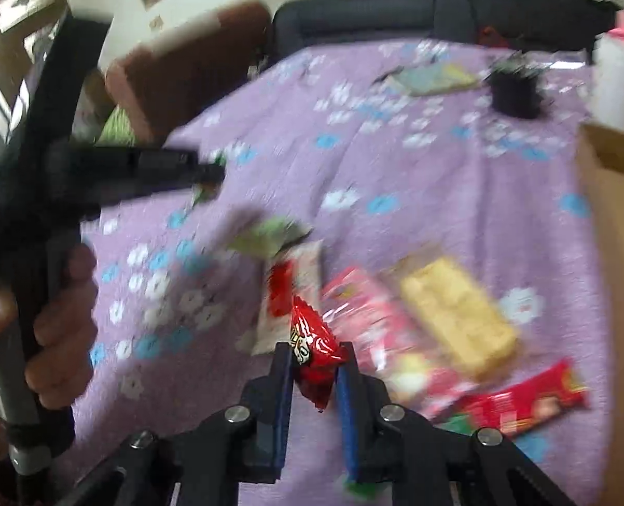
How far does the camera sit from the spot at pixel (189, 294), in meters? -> 0.213 m
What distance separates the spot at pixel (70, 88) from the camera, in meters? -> 0.094 m
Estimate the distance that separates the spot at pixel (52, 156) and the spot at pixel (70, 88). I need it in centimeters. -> 3.7 cm
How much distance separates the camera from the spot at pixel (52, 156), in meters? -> 0.084 m
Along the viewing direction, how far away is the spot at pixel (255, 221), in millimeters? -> 246 mm
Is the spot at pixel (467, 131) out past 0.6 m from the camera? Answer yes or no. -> No
